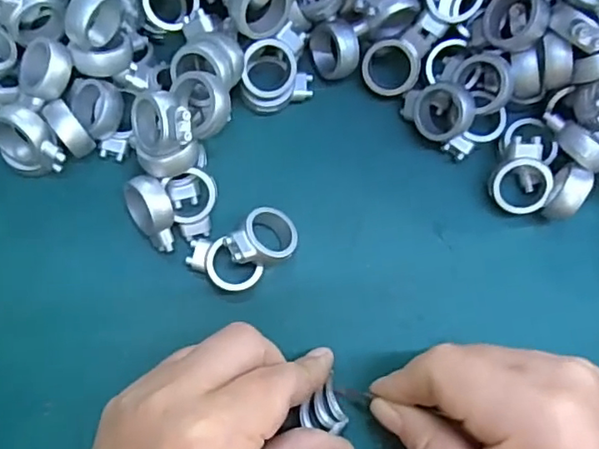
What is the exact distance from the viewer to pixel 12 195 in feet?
0.849

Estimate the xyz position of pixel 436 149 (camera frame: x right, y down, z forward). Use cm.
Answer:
(6.5, -3.6, 28.4)

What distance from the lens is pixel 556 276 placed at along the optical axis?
279mm

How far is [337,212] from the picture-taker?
269 mm

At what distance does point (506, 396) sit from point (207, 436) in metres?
0.099

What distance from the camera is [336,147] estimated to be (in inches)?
10.83

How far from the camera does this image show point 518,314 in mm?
274

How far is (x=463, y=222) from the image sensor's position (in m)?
0.280

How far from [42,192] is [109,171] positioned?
0.032 m

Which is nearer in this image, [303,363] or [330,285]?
[303,363]

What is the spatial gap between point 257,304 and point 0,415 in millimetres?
121

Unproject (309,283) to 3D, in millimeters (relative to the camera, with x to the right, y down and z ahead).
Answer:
(4, 27, 264)

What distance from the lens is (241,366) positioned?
0.712 ft

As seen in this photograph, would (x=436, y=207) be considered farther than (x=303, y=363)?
Yes

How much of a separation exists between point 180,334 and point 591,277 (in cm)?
19.2

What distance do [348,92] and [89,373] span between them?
6.97 inches

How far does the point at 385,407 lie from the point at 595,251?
13.0cm

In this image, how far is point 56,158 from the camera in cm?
24.4

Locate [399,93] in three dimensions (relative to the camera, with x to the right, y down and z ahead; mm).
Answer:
(47, -62, 283)

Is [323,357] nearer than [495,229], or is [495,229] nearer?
[323,357]

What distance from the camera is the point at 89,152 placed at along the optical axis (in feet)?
0.850
